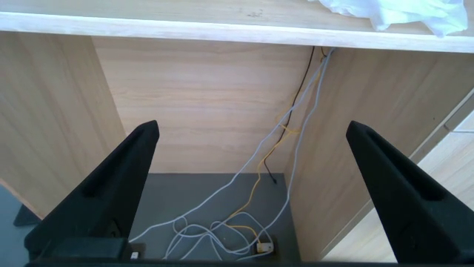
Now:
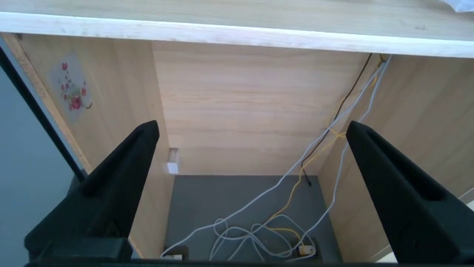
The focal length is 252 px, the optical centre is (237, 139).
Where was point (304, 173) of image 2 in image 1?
[268, 171]
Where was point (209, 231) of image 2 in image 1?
[167, 228]
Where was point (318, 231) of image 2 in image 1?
[278, 229]
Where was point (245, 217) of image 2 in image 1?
[205, 214]
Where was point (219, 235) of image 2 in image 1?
[177, 232]
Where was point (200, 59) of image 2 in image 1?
[143, 56]
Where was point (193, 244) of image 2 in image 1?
[150, 241]
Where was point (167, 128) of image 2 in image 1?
[123, 126]
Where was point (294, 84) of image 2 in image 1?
[242, 81]
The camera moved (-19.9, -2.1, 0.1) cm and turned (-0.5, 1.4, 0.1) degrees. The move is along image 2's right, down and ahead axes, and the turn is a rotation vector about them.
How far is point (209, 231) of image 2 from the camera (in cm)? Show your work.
Same point in image 1: (167, 228)
Lens distortion: small
Without the rotation = (167, 228) rotated by (0.5, -1.4, -0.1) degrees = (161, 226)
Shift in x = 161 - 209 = -48 px
Pixels from centre = 161 - 237 = -76 px
Depth = (focal length * move right - pixels from centre * move ahead) / shift = (252 * (-19.9) - (-76) * 0.1) / (-48) = (-5014.8 - (-7.6)) / (-48) = -5007.2 / (-48) = 104.3 cm
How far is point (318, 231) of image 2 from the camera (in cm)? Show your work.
Same point in image 1: (278, 229)
Lens distortion: small
Without the rotation = (278, 229) rotated by (0.5, -1.4, -0.1) degrees = (272, 226)
Shift in x = 272 - 318 = -46 px
Pixels from centre = 272 - 237 = 35 px
Depth = (focal length * move right - pixels from centre * move ahead) / shift = (252 * (-19.9) - 35 * 0.1) / (-46) = (-5014.8 - 3.5) / (-46) = -5018.3 / (-46) = 109.1 cm
